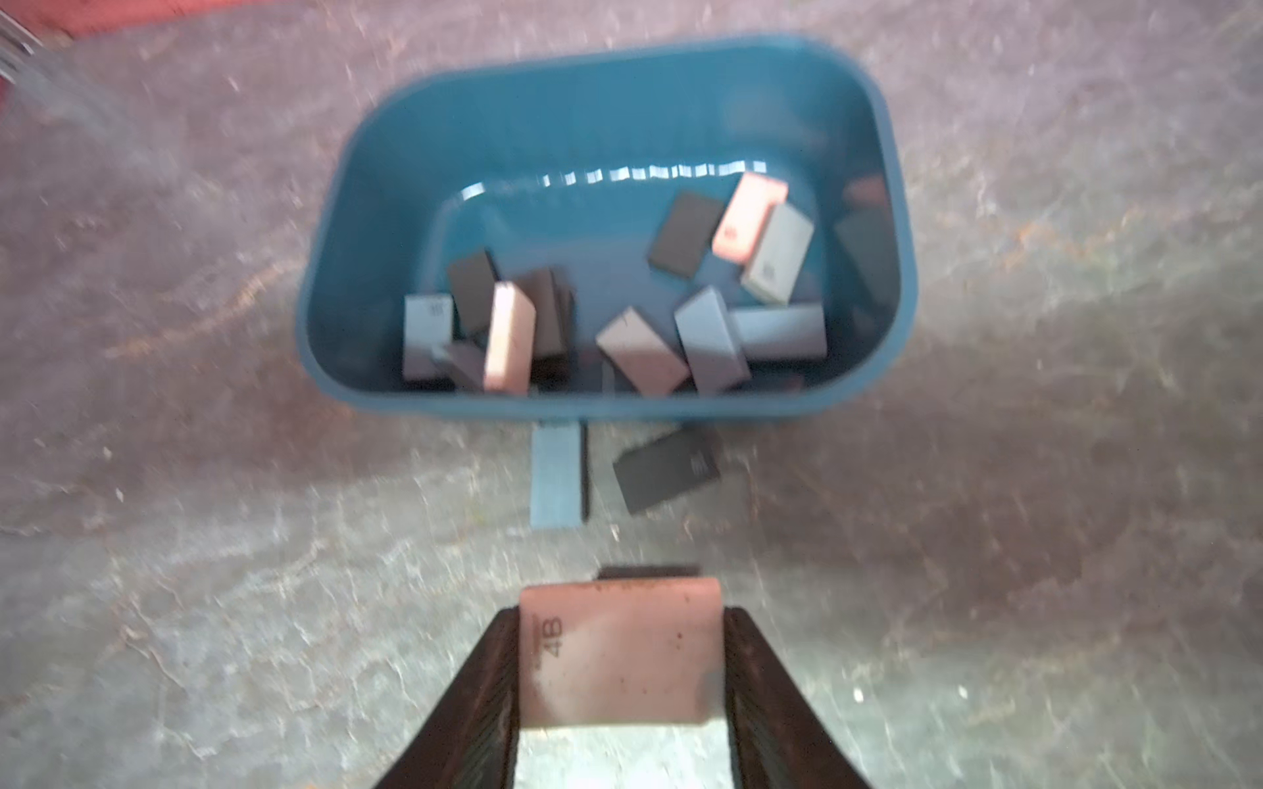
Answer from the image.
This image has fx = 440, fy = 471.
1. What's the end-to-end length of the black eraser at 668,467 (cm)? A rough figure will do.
4
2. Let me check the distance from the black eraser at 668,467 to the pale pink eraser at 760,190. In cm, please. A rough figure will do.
15
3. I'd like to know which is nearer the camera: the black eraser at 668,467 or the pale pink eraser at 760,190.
black eraser
